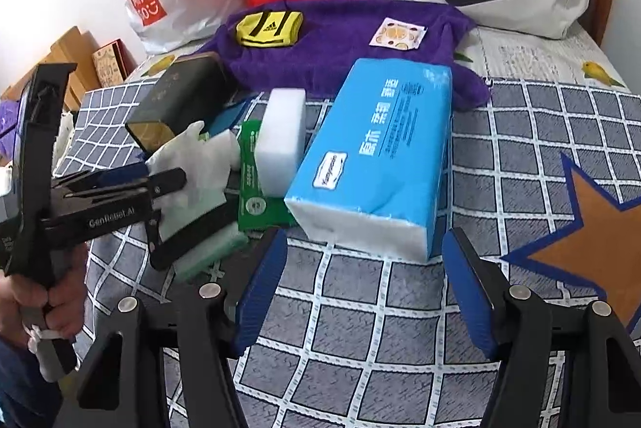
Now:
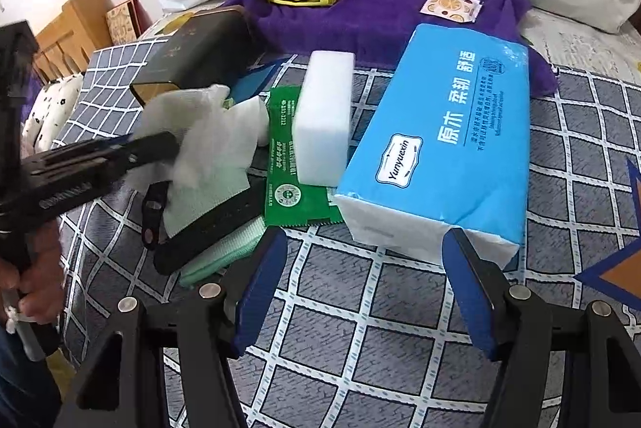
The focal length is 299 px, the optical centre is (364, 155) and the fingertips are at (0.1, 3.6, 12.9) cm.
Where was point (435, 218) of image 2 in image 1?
[355, 210]
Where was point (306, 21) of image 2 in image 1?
[271, 61]
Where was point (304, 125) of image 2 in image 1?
[262, 149]
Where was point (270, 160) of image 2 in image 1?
[242, 180]
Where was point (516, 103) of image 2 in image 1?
[430, 117]
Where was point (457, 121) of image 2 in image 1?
[376, 137]
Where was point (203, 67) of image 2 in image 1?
[186, 108]
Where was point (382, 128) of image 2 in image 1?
[318, 148]
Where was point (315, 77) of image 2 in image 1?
[272, 111]
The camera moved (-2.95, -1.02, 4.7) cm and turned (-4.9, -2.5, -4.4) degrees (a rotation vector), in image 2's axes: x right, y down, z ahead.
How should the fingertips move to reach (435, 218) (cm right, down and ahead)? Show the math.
Same point in image 1: (355, 210)
Lens distortion: small
Corrected for the turn = (355, 210) rotated by (4.9, 2.5, 4.4) degrees = (365, 184)
Parallax in x = 365 − 435 = -70 px
Pixels from centre = 365 − 364 = 1 px
Depth = (focal length × move right − pixels from centre × move ahead) ÷ parallax = (299 × (-2.95) − 1 × 4.7) ÷ (-70) = (-882.05 − 4.7) ÷ (-70) = -886.75 ÷ (-70) = 12.7 cm
Right of the camera = (x − centre x) × depth ÷ focal length = (435 − 364) × 12.7 ÷ 299 = 3.0 cm
Down from the camera = (y − centre y) × depth ÷ focal length = (218 − 155) × 12.7 ÷ 299 = 2.7 cm
Offset = (right, down, depth) − fingertips = (3.0, 2.7, 12.7) − (0.1, 3.6, 12.9) = (2.9, -0.9, -0.2) cm
Between the fingers? maybe
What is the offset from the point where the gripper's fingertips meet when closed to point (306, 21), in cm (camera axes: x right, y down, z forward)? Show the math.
Same point in image 1: (271, 61)
Lens distortion: too large to triangulate
Estimated depth ≈ 26.0 cm
Right of the camera ≈ -5.5 cm
Down from the camera ≈ -12.7 cm
Offset = (right, down, depth) − fingertips = (-5.5, -12.7, 26.0) − (0.1, 3.6, 12.9) = (-5.6, -16.3, 13.1) cm
Between the fingers? no
